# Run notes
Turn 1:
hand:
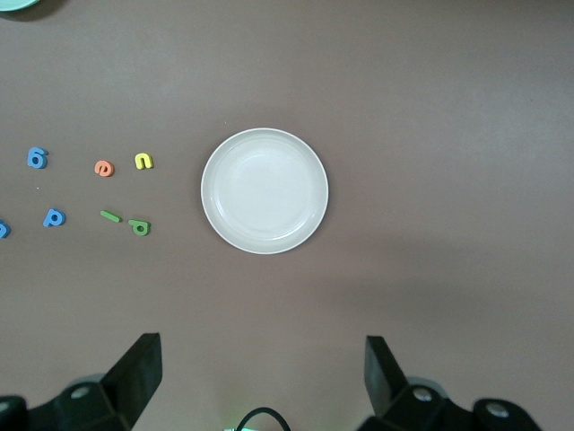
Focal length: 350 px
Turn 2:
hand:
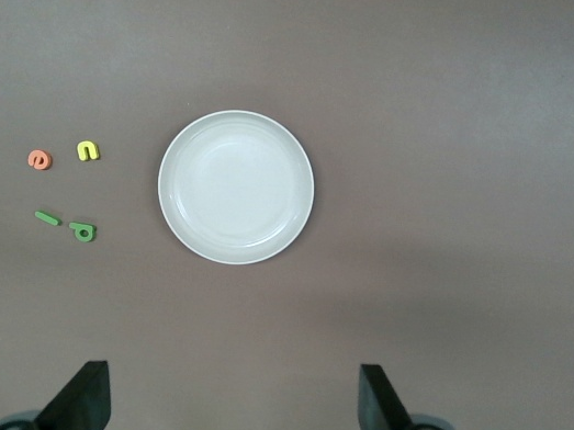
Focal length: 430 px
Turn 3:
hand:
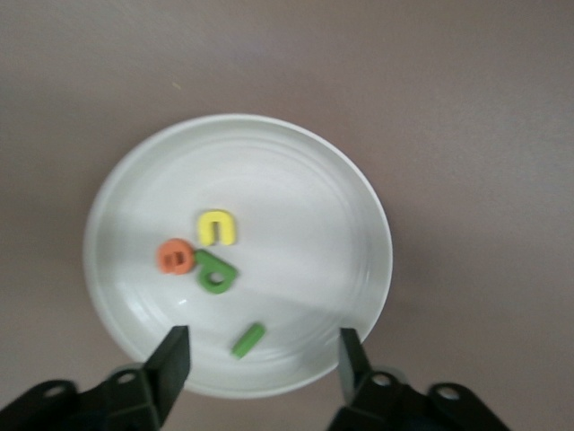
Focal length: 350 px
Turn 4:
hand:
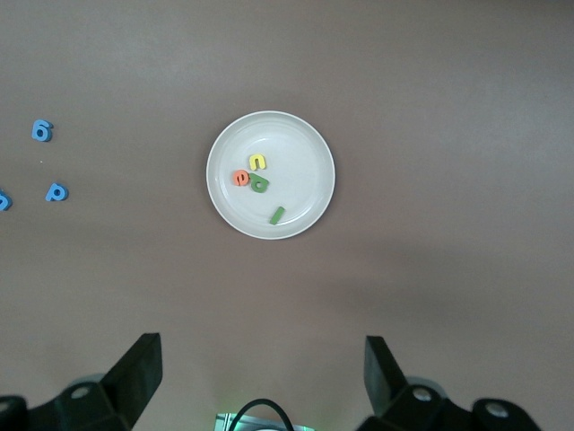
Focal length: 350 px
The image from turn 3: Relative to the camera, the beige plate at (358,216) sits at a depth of 9.2 inches.
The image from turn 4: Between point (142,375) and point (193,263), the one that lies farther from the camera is point (193,263).
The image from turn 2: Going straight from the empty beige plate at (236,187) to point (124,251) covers 7.1 inches.
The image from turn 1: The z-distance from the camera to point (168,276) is 23.6 inches.
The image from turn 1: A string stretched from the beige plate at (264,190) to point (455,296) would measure 15.1 inches.
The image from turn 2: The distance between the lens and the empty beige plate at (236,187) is 22.1 inches.
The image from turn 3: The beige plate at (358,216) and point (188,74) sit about 5.7 inches from each other.
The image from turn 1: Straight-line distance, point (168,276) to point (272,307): 7.4 inches.
